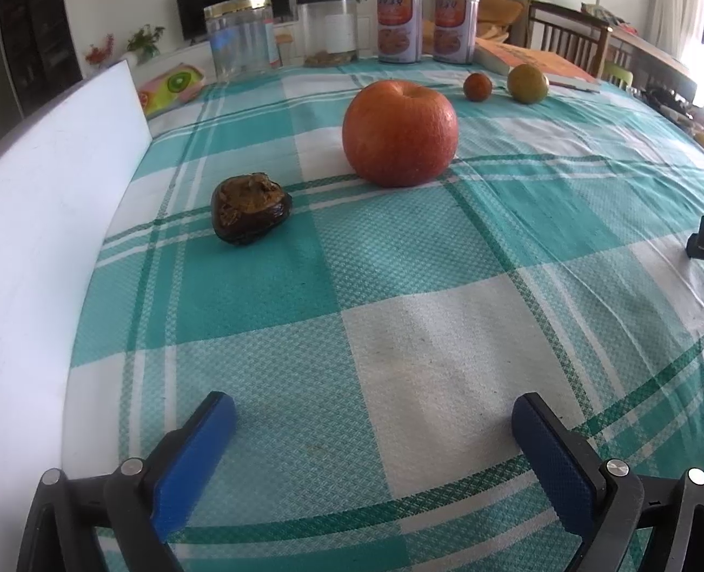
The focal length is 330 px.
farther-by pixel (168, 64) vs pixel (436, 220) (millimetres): 1703
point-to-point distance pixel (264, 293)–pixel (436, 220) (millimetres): 92
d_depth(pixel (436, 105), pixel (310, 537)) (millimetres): 75
